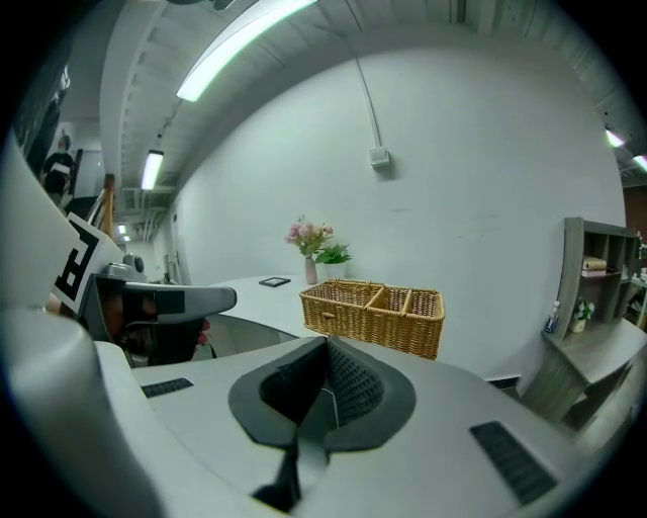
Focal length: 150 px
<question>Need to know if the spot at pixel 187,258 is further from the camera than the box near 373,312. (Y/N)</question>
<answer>Y</answer>
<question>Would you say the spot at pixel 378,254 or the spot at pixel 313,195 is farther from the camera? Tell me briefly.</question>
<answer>The farther one is the spot at pixel 313,195.</answer>
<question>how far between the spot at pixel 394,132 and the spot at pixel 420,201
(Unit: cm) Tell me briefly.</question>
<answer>Best guess: 39 cm.</answer>
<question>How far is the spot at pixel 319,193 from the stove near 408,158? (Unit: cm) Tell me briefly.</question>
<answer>This image doesn't seem to have a stove in it.</answer>
